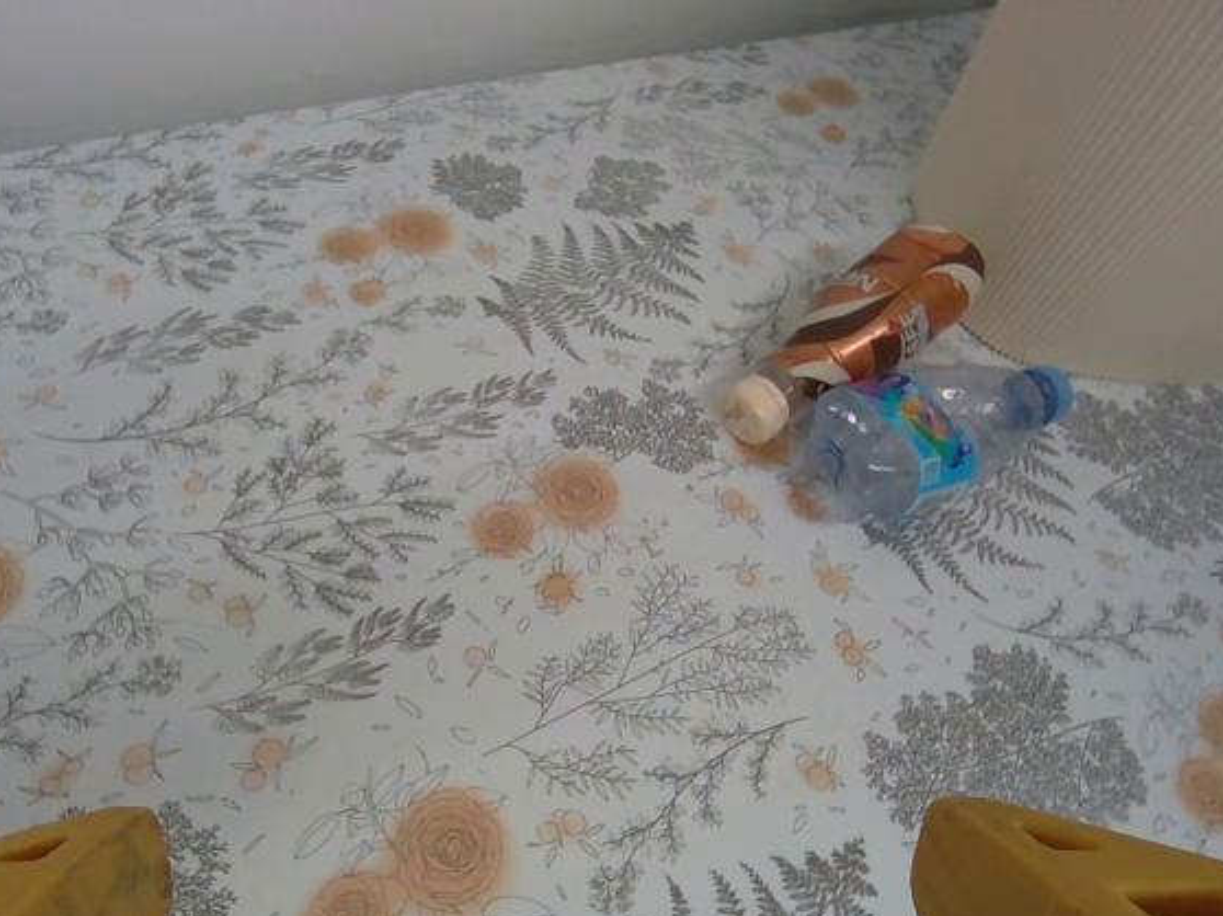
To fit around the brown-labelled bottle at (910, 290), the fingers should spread 2 in.
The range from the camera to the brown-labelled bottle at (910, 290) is 17 in.
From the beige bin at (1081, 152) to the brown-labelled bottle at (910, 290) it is 4 in.
